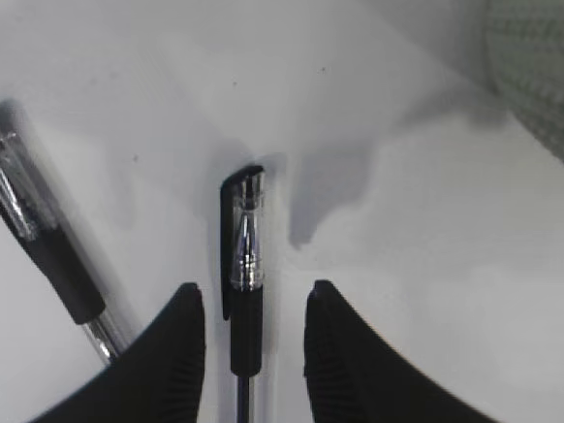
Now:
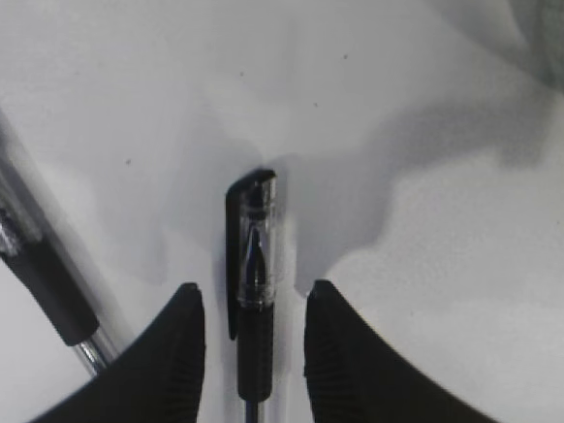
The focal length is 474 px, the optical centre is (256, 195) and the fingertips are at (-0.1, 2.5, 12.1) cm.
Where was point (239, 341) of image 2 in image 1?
[232, 321]
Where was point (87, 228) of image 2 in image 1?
[97, 215]
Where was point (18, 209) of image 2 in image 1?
[37, 199]
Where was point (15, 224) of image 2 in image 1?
[34, 213]
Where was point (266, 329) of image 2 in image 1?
[256, 309]
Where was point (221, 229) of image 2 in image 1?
[216, 218]
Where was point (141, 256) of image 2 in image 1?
[144, 242]
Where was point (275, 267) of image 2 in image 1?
[263, 250]
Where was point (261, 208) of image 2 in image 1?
[251, 198]
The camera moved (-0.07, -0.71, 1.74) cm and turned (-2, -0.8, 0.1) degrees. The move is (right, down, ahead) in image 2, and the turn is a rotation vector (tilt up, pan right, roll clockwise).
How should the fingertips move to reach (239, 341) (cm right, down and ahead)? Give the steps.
Same point in image 1: (232, 321)
Lens distortion: small
Corrected for the turn = (232, 321) rotated by (2, 0.8, -0.1) degrees = (239, 303)
Disparity in y = 303 - 341 = -38 px
Pixels from centre = 303 - 195 = 108 px
Depth = (focal length · move down - pixels from centre · move ahead) / disparity = (474 · (-0.71) - 108 · 1.74) / (-38) = (-336.54 - 187.92) / (-38) = -524.46 / (-38) = 13.8 cm
Right of the camera = (x - centre x) · depth / focal length = (239 - 256) · 13.8 / 474 = -0.5 cm
Down from the camera = (y - centre y) · depth / focal length = (341 - 195) · 13.8 / 474 = 4.3 cm
From the fingertips = (right, down, depth) - fingertips = (-0.5, 4.3, 13.8) - (-0.1, 2.5, 12.1) = (-0.4, 1.8, 1.7) cm
Between the fingers? no
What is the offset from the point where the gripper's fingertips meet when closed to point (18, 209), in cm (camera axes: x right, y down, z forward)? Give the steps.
Same point in image 1: (37, 199)
Lens distortion: small
Corrected for the turn = (37, 199) rotated by (2, 0.8, -0.1) degrees = (45, 183)
Disparity in x = 45 - 18 = 27 px
Pixels from centre = 45 - 256 = -211 px
Depth = (focal length · move right - pixels from centre · move ahead) / disparity = (474 · (-0.07) - (-211) · 1.74) / 27 = (-33.18 - (-367.14)) / 27 = 333.96 / 27 = 12.4 cm
Right of the camera = (x - centre x) · depth / focal length = (18 - 256) · 12.4 / 474 = -6.2 cm
Down from the camera = (y - centre y) · depth / focal length = (209 - 195) · 12.4 / 474 = 0.4 cm
From the fingertips = (right, down, depth) - fingertips = (-6.2, 0.4, 12.4) - (-0.1, 2.5, 12.1) = (-6.1, -2.1, 0.3) cm
Between the fingers? no
